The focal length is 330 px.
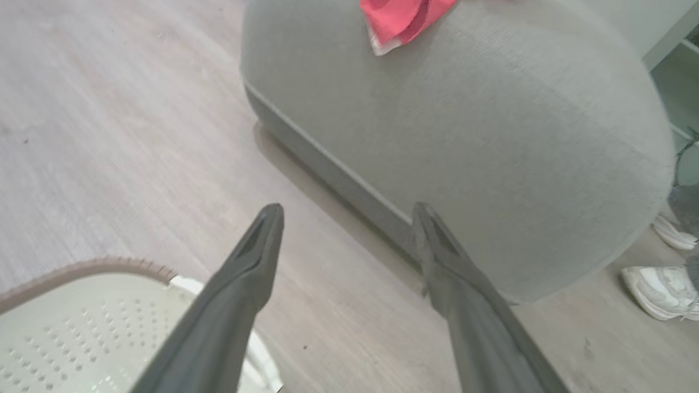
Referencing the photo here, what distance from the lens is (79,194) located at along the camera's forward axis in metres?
0.430

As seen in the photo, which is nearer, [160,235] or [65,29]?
[160,235]

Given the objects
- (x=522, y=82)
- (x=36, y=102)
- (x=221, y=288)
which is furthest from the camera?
(x=36, y=102)

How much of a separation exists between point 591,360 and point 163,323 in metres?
0.665

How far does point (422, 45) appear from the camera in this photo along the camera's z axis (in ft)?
1.113

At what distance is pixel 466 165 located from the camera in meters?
0.358

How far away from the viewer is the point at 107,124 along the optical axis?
0.515 meters

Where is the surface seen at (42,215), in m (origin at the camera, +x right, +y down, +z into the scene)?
(-0.382, 0.024, 0.399)

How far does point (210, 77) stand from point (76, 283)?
0.544m

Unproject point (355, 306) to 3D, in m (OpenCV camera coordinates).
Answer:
(0.008, 0.156, 0.473)

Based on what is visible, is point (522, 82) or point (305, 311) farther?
point (305, 311)

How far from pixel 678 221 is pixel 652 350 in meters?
0.510

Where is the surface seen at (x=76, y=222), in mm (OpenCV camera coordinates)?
(-345, 33, 409)

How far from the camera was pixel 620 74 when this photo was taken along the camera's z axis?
31.2 cm

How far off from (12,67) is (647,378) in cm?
124.5

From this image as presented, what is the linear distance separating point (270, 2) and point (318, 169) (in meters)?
0.251

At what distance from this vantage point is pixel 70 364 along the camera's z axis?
0.283 metres

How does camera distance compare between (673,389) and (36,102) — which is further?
(673,389)

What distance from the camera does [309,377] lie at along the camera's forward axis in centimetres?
39.7

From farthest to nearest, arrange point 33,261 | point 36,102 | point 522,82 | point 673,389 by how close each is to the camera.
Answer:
1. point 673,389
2. point 36,102
3. point 33,261
4. point 522,82

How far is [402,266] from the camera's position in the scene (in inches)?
21.47

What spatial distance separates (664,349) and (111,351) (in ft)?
3.084

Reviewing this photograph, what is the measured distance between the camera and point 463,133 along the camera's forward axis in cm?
34.5
